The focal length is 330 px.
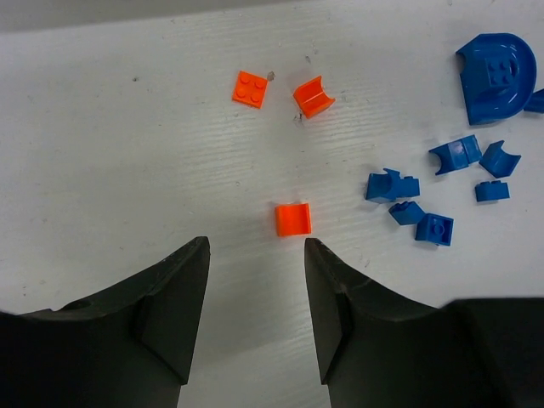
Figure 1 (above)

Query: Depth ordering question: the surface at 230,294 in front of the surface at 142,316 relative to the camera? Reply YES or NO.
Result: NO
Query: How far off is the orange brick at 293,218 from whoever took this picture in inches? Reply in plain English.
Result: It's roughly 6.8 inches from the lens.
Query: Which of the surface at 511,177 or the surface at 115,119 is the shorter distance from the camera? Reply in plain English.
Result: It's the surface at 115,119.
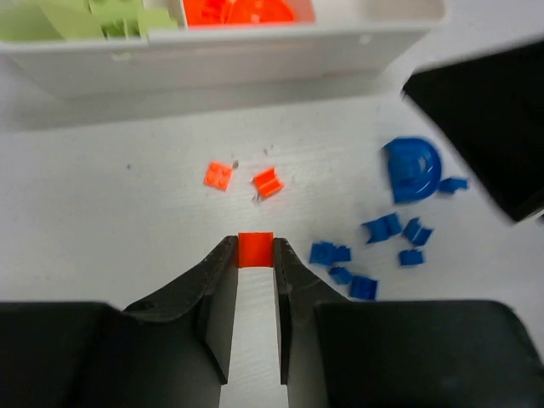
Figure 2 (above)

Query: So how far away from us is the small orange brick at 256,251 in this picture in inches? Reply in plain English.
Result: About 5.9 inches from the camera.
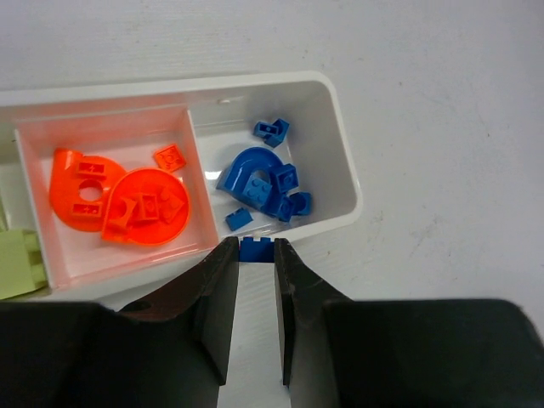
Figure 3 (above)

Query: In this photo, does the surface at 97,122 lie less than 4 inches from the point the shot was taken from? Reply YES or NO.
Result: NO
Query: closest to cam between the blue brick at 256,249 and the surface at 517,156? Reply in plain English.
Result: The blue brick at 256,249, it seems.
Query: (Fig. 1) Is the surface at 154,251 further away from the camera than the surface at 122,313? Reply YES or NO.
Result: YES
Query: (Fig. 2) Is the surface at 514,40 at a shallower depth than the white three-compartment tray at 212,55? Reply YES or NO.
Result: NO
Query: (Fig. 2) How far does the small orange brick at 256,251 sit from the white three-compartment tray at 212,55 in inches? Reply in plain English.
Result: Roughly 4.9 inches in a straight line.
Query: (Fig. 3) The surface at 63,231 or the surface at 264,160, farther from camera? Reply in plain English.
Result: The surface at 264,160 is farther.
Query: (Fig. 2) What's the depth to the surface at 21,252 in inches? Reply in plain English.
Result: I'd say 7.6 inches.
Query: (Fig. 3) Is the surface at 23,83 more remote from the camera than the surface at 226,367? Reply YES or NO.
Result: YES
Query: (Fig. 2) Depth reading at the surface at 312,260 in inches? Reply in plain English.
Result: That's 9.1 inches.
